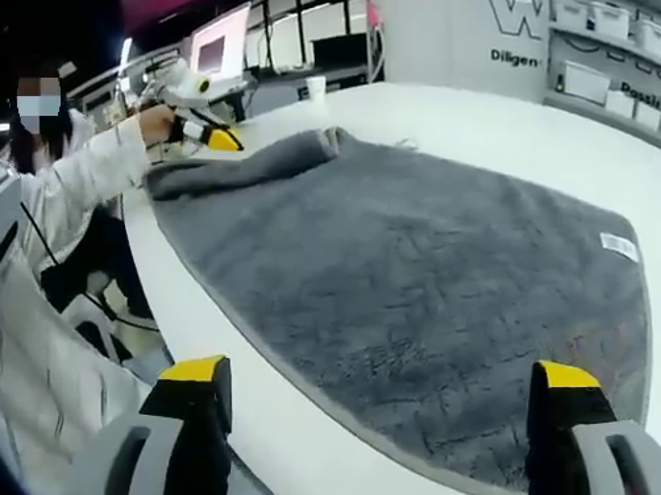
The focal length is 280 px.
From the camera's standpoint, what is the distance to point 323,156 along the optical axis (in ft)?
1.30

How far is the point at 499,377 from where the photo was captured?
0.426 feet

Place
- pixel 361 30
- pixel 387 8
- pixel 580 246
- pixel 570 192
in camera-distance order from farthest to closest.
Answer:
pixel 361 30
pixel 387 8
pixel 570 192
pixel 580 246

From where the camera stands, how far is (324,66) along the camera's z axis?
2775 millimetres

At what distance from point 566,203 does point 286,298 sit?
32.7cm

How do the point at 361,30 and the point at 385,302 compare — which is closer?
the point at 385,302

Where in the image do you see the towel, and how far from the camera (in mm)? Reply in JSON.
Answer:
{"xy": [424, 252], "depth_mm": 226}

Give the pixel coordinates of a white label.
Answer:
(619, 246)

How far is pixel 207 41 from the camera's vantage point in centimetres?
65.2

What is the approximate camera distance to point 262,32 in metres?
4.22

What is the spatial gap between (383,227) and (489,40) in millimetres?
2757

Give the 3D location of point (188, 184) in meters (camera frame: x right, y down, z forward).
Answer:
(-0.238, -0.100, 0.414)

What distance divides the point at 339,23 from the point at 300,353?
176.94 inches

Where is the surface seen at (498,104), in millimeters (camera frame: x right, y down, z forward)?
(503, -444, 663)

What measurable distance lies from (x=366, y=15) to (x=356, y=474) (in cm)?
315.2

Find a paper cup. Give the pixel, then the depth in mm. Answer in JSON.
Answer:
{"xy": [316, 87], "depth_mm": 876}

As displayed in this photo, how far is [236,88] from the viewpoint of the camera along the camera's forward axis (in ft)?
2.02

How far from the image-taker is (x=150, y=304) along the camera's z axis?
0.784 feet

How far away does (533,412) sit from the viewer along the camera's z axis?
0.07 m

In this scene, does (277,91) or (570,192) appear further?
(277,91)
